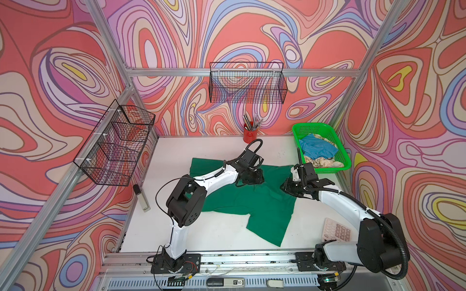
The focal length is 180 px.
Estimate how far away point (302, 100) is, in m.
1.087
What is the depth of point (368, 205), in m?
0.897
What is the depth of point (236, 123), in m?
1.213
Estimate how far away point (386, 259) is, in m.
0.420
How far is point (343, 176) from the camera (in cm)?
108.9
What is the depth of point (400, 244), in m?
0.387
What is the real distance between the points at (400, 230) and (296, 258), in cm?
43.5
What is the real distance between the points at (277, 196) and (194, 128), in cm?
70.9
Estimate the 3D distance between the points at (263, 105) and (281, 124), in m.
0.188
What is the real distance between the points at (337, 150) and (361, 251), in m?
0.726
